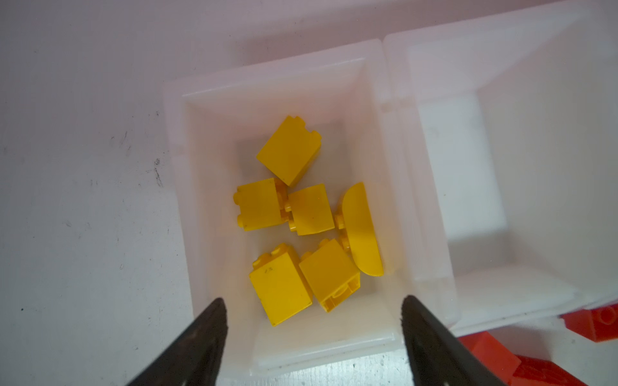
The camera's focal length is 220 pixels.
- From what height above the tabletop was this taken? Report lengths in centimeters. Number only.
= 19.1
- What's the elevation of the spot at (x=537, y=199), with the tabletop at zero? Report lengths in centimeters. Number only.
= 3.1
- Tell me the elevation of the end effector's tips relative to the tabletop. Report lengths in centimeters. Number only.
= 9.4
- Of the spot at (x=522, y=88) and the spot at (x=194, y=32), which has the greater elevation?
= spot at (x=522, y=88)
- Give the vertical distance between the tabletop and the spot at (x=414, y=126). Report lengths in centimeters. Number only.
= 7.9
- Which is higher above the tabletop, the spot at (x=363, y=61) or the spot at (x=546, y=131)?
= spot at (x=363, y=61)
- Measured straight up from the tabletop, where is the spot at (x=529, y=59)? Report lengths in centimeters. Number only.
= 5.0
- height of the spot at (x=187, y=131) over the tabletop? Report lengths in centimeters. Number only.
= 7.7
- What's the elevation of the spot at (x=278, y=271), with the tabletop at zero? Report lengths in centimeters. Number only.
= 3.4
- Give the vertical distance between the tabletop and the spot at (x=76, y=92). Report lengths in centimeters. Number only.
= 0.0
